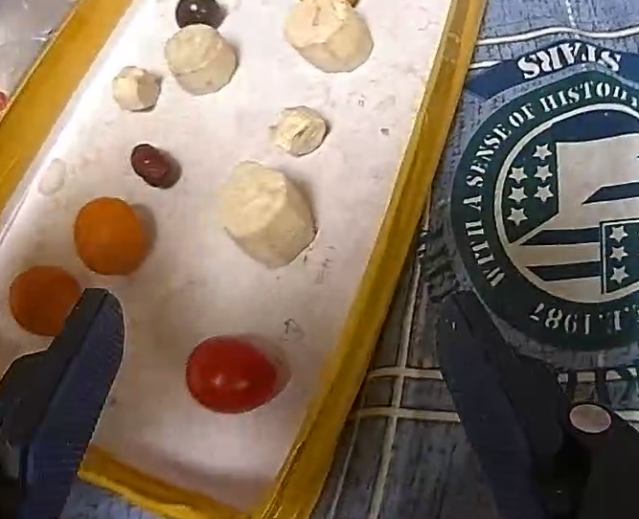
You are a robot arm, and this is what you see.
Input: Hey, which is nearer the camera, the spot at pixel <207, 500> or the spot at pixel <518, 165>?
Output: the spot at pixel <207, 500>
Input: Distance from the spot at pixel <85, 222> to the spot at pixel <420, 241>?
Output: approximately 14.7 cm
Input: Quick sanity check: the spot at pixel <420, 241> more than 10 cm out from the camera? Write 1 for yes and 0 for no.
Output: 1
Input: Tell me the distance between the camera and the spot at pixel <85, 222>.
Output: approximately 25.3 cm
Input: which of the spot at pixel <99, 428> and the spot at pixel <2, 438> does the camera see from farther away
Output: the spot at pixel <99, 428>
Input: The spot at pixel <436, 515>: more than 10 cm from the lens or not? Write 1 for yes and 0 for no.
Output: 1
